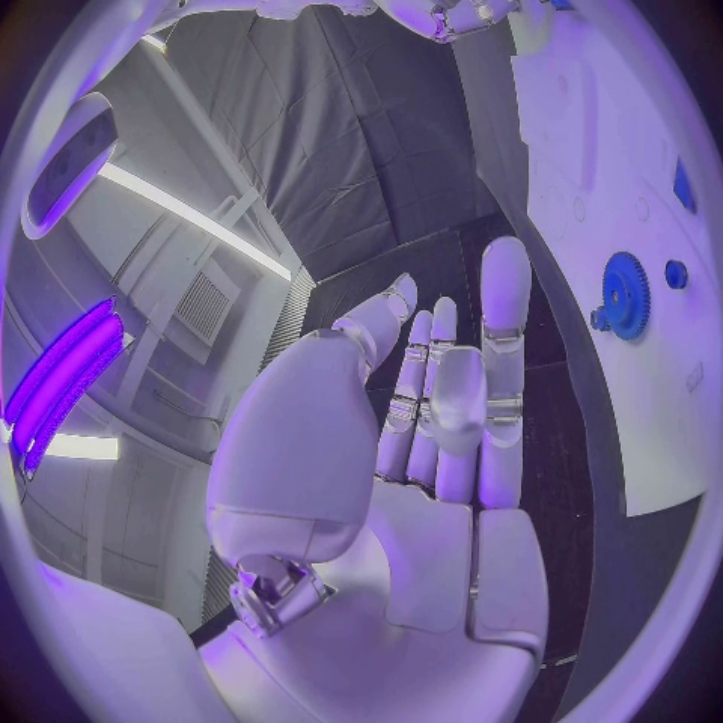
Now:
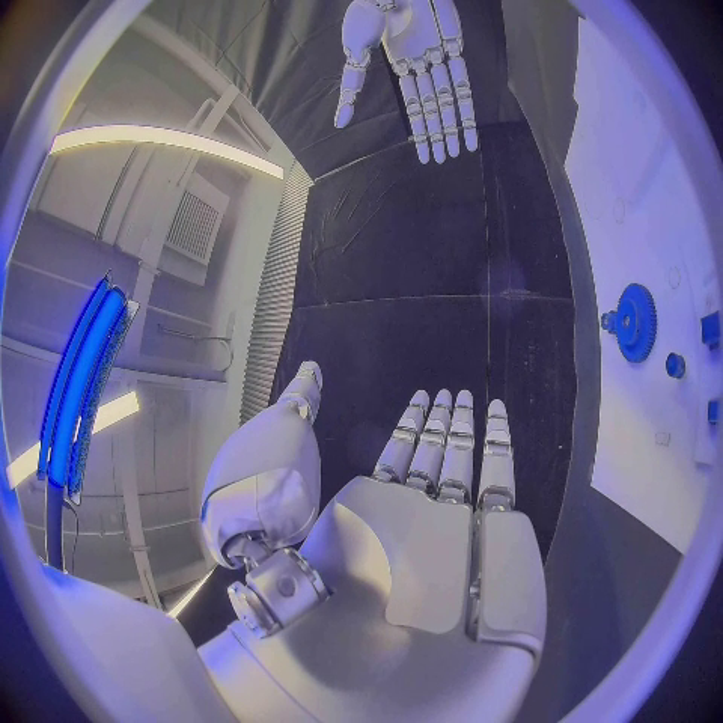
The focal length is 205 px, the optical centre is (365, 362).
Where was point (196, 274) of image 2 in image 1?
[199, 353]
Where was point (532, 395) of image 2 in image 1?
[538, 468]
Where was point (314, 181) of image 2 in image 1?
[316, 284]
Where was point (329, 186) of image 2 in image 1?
[329, 288]
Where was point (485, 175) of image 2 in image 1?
[468, 266]
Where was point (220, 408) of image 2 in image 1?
[203, 491]
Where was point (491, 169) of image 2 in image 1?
[474, 260]
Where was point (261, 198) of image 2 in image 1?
[268, 296]
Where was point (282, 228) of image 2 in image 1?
[284, 325]
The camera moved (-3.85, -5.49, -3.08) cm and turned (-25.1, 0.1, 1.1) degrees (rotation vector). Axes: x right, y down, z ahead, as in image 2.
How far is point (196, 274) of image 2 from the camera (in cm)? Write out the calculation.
Same point in image 1: (199, 353)
Lens distortion: too large to triangulate
Depth ≈ 122.4 cm
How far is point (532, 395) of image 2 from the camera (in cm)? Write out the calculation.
Same point in image 1: (538, 468)
Lens distortion: too large to triangulate
Depth ≈ 51.5 cm
